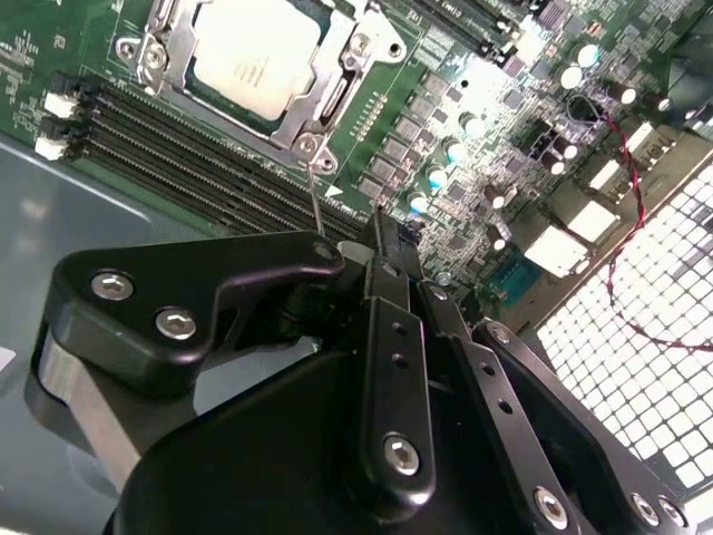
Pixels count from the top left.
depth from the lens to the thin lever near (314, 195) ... 8 inches
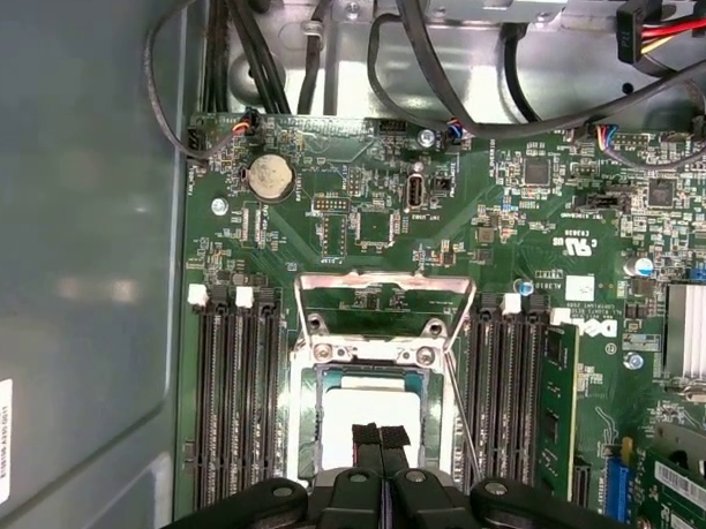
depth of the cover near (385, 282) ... 8 inches
